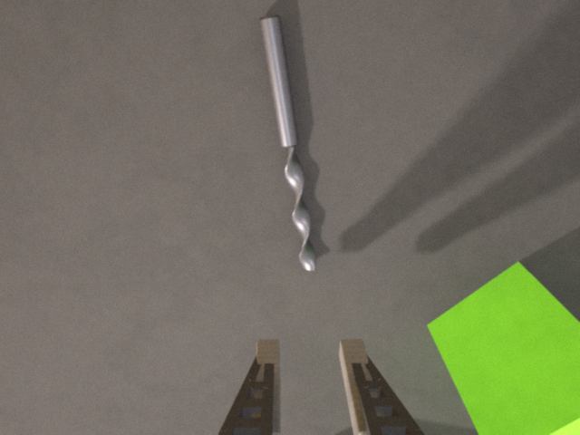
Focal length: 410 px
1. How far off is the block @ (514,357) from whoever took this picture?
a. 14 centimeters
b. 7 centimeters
a.
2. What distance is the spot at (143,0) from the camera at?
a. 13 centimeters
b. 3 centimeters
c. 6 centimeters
a.
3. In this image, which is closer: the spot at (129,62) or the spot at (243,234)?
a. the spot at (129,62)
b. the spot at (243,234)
a.
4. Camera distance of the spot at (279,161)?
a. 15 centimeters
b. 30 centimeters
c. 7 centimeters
a.
